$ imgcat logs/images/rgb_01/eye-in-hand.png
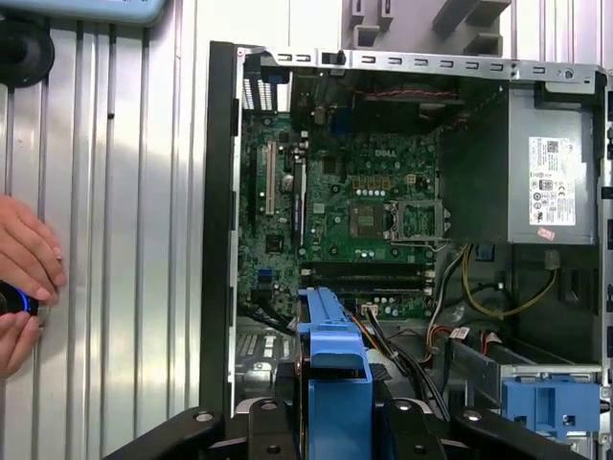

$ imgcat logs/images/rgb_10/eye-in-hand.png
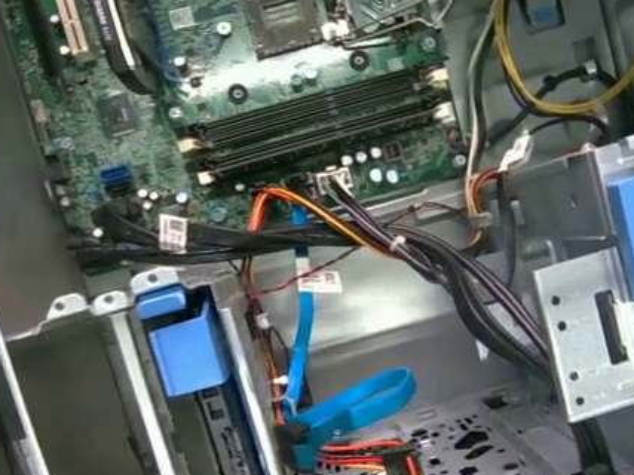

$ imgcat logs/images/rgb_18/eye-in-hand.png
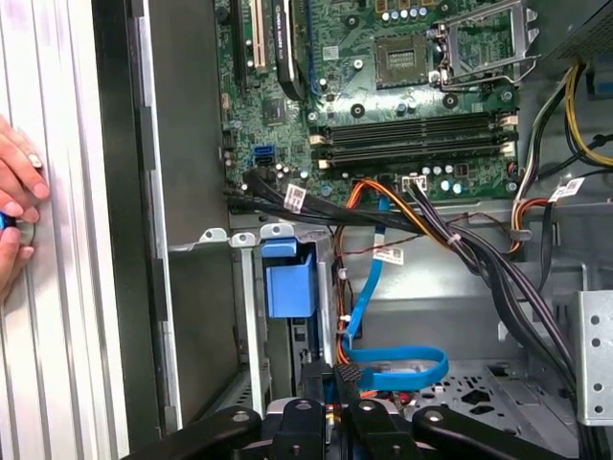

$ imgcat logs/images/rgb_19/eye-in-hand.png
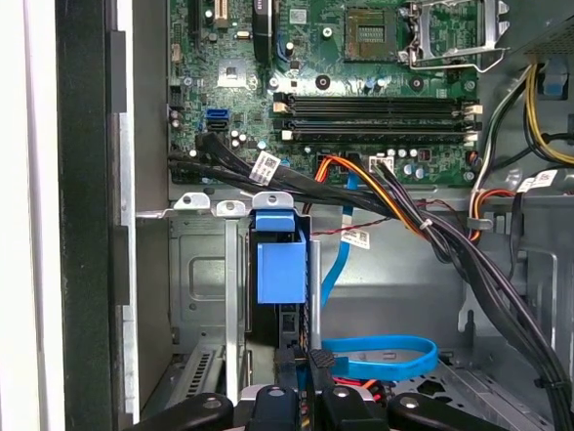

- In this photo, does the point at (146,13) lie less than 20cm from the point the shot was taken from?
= no
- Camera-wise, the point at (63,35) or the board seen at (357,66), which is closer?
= point at (63,35)
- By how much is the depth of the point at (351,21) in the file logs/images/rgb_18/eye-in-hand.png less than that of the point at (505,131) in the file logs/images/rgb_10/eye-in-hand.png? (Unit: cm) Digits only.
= 5.1
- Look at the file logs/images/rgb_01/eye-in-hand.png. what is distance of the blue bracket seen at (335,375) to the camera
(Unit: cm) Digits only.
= 12.9
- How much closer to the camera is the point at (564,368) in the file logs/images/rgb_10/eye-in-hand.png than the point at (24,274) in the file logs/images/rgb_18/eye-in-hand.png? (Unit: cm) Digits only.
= 18.5
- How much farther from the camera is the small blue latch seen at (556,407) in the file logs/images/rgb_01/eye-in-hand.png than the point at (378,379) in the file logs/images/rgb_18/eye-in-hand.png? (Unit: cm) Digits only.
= 14.9
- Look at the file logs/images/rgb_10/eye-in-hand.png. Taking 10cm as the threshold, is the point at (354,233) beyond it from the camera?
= yes
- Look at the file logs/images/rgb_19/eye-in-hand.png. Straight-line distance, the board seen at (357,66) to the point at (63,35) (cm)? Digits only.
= 22.3
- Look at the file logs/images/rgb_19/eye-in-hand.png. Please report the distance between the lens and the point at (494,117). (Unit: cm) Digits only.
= 31.1
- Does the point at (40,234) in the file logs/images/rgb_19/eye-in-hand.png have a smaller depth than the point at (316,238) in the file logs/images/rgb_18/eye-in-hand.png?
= no
